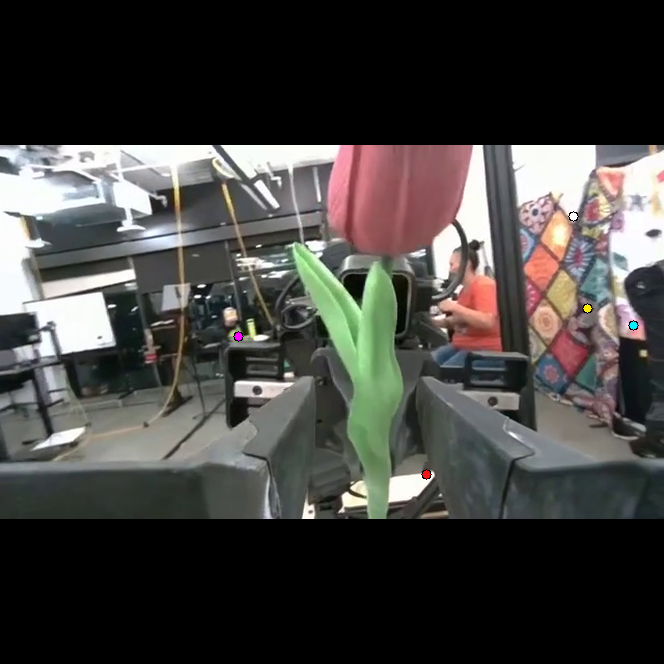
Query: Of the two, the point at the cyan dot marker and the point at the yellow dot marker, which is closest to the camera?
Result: The point at the cyan dot marker, by the look of it.
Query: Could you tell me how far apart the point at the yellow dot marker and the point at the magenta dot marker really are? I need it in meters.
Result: About 3.68 m.
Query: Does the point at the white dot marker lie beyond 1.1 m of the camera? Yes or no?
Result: yes
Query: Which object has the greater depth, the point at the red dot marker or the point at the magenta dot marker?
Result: The point at the magenta dot marker is farther.
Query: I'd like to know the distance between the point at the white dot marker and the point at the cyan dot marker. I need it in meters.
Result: My estimate is 0.86 m.
